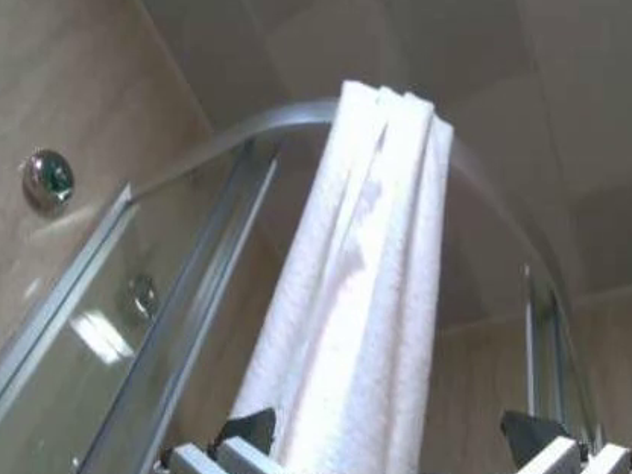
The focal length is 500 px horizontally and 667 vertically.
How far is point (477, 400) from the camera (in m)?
1.458
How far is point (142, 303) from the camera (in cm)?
108.0
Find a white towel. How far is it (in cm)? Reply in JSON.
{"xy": [353, 315], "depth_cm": 54.4}
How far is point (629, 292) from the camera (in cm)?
140.8
